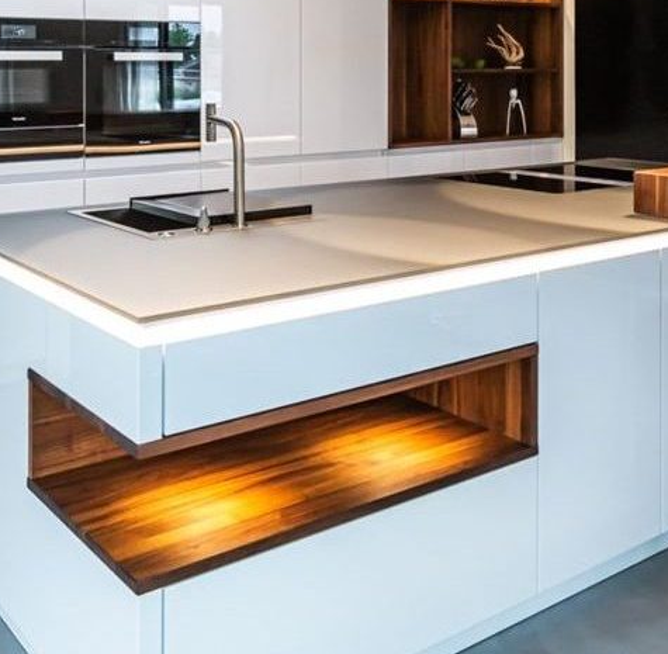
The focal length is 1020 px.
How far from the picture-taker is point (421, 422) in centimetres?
235

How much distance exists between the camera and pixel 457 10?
615cm

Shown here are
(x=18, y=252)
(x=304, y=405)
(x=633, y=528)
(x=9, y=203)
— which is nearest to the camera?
(x=304, y=405)

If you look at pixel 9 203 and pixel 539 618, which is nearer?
pixel 539 618

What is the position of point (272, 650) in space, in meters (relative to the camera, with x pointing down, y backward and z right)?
(0.57, -1.81, -0.11)

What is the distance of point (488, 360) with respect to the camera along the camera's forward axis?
2097 mm

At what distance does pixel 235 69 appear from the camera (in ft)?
15.3

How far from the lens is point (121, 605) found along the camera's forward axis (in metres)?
1.67

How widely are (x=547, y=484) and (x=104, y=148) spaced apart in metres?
2.74

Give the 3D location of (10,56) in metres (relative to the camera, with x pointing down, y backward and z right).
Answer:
(-1.08, -3.96, -1.29)

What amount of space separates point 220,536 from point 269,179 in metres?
3.31

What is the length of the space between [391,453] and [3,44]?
267 cm

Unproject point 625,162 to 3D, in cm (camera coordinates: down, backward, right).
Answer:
(-63, -397, 111)

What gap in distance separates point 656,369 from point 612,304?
0.83 feet

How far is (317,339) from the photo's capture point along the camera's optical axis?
1773mm

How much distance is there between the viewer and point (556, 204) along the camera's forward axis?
2.80 metres

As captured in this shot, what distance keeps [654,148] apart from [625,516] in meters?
3.90

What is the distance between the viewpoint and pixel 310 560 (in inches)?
72.1

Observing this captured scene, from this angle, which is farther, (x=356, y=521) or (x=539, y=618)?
(x=539, y=618)

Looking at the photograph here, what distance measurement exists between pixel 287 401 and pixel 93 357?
0.34m

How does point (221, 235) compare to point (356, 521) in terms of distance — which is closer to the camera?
point (356, 521)

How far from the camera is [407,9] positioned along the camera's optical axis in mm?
5874

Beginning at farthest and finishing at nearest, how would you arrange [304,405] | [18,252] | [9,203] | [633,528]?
[9,203], [633,528], [18,252], [304,405]
